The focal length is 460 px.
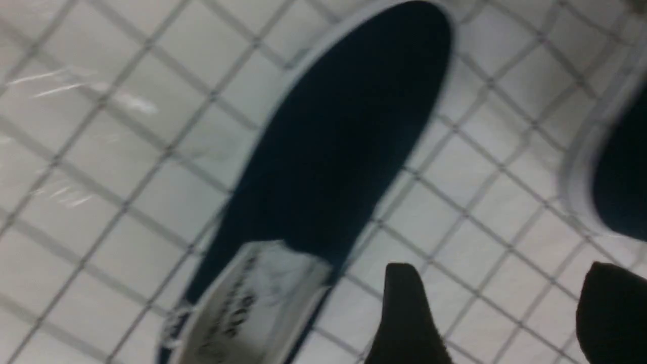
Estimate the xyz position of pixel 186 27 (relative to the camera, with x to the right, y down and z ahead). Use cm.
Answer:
(-8.2, -9.5, 27.1)

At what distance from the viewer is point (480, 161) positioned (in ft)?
1.035

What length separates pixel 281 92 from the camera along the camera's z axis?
28.5 centimetres

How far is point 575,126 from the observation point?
32.4 centimetres

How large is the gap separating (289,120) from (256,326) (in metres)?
0.127

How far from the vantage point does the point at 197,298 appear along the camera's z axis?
0.278m

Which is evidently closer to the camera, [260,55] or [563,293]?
[260,55]

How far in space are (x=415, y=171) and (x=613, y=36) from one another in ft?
0.554

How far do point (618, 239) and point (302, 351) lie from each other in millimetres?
250

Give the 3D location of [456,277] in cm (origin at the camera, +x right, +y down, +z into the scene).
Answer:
(9.2, 6.4, 32.4)

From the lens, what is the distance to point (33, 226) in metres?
0.270

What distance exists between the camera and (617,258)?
0.347 m

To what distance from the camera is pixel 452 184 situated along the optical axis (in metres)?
0.314

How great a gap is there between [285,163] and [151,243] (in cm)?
9.8

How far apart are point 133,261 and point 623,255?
35.1 cm

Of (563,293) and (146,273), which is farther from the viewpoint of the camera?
(563,293)

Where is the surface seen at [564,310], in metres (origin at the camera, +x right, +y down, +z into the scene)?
(0.179, 0.093, 0.345)

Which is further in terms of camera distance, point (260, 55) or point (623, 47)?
point (623, 47)

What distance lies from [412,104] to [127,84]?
0.172m

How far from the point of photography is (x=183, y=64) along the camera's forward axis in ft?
0.897

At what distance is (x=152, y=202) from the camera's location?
281mm
